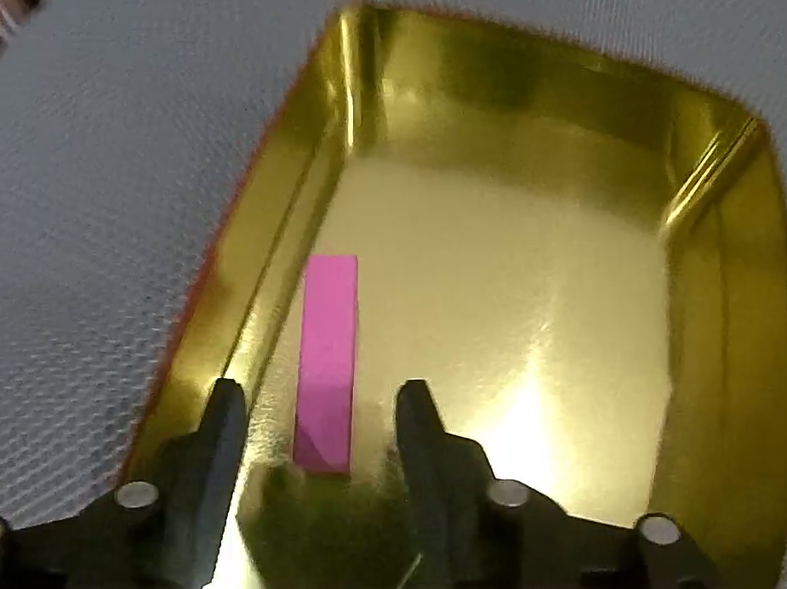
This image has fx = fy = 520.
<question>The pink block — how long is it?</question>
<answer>About 6.7 cm, I think.</answer>
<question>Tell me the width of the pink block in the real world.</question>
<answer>About 1.7 cm.</answer>
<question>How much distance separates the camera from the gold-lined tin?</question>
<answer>Roughly 14.0 cm from the viewpoint.</answer>
